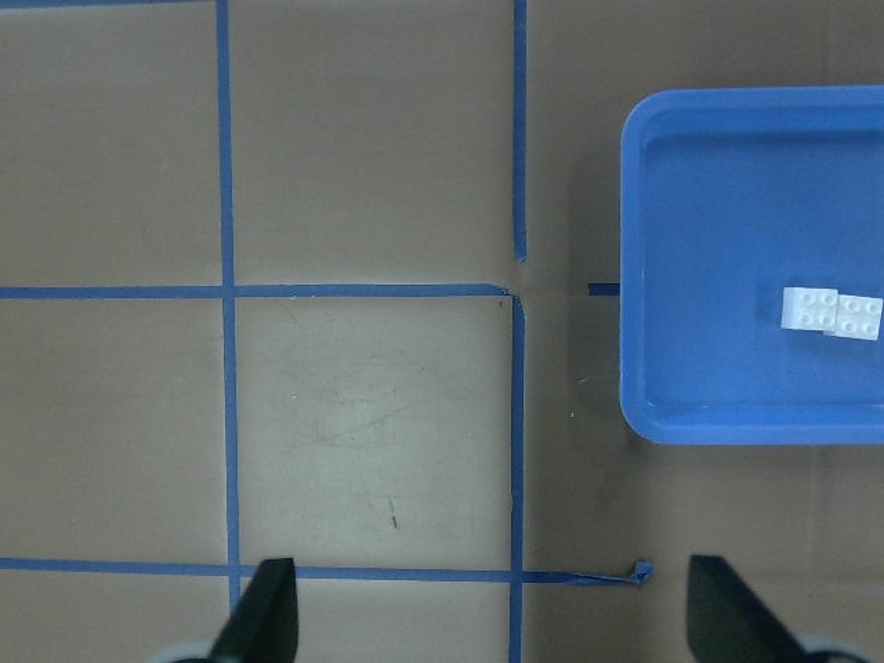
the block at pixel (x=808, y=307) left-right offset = right by 26 cm
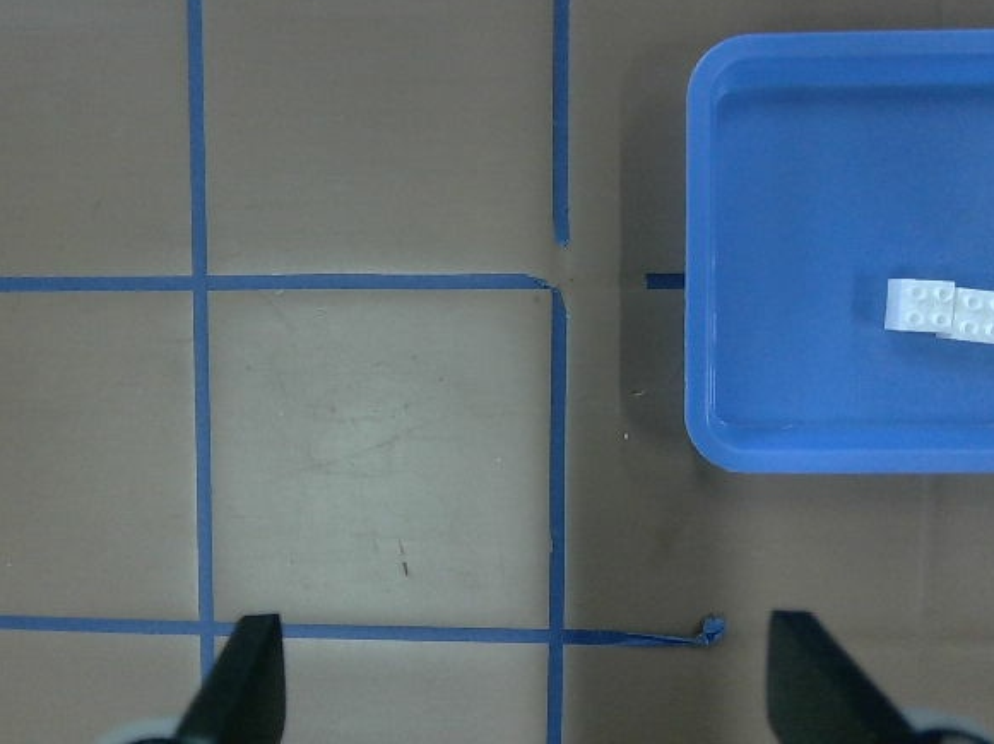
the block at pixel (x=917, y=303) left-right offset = right by 26 cm
